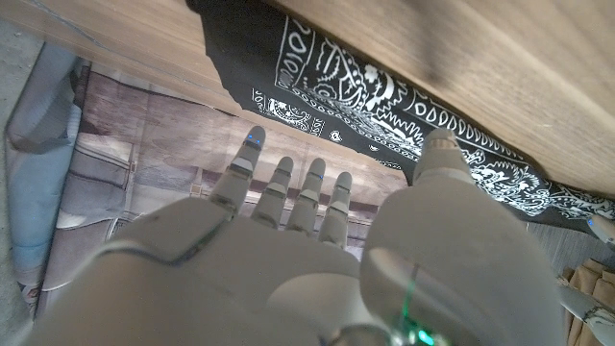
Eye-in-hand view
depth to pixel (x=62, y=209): 54 centimetres.
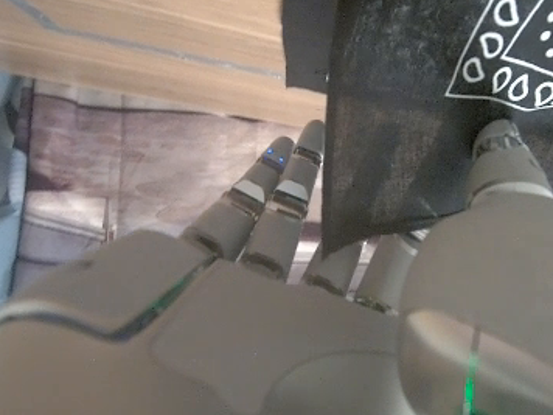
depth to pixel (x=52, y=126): 63 centimetres.
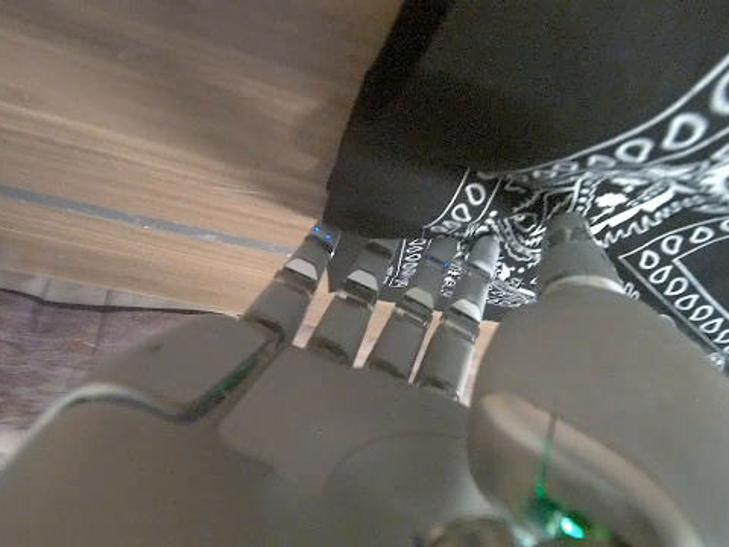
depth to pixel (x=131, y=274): 38 centimetres.
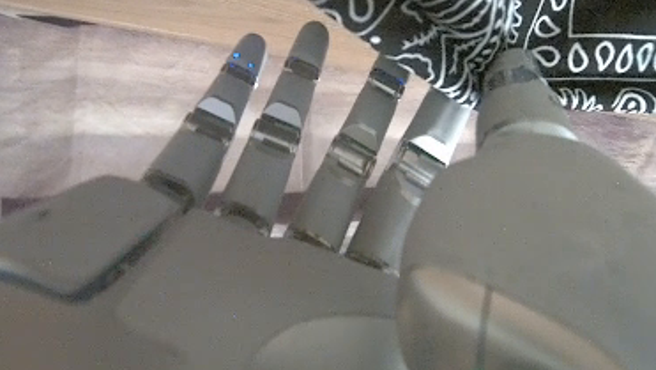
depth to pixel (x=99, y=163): 39 centimetres.
